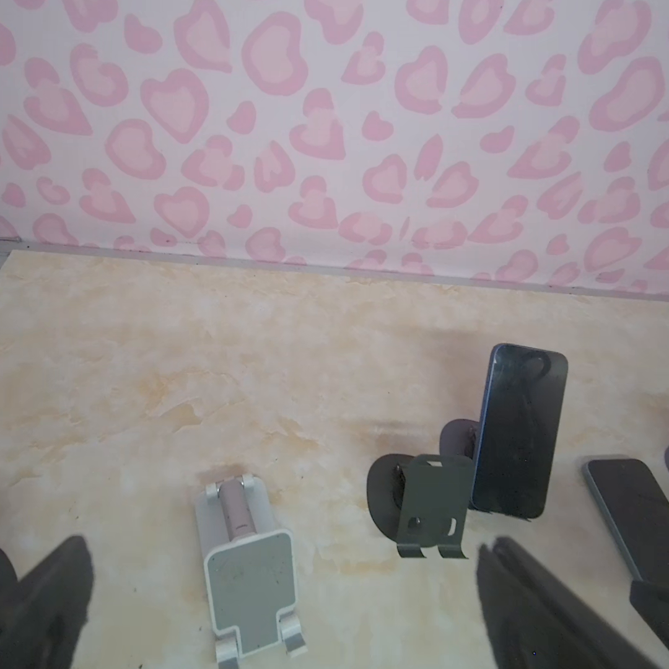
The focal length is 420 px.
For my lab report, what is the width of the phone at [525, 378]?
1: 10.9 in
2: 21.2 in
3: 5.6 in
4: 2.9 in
4: 2.9 in
